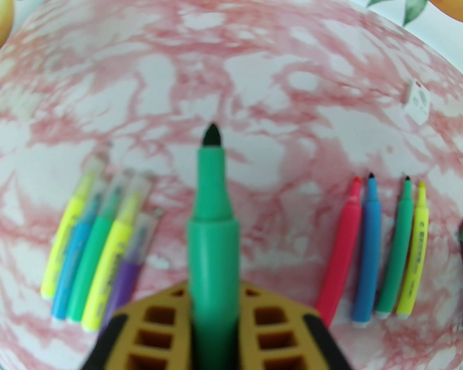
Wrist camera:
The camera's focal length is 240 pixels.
Compute the depth of the purple pen located at (139, 244) in camera coordinates. Report lengths in mm.
=> 155
Give the depth of the pink pen located at (349, 222) relative to the camera. Report lengths in mm.
=> 149
how wide the frosted translucent pen cap located at (147, 222) is? Report lengths in mm.
=> 14
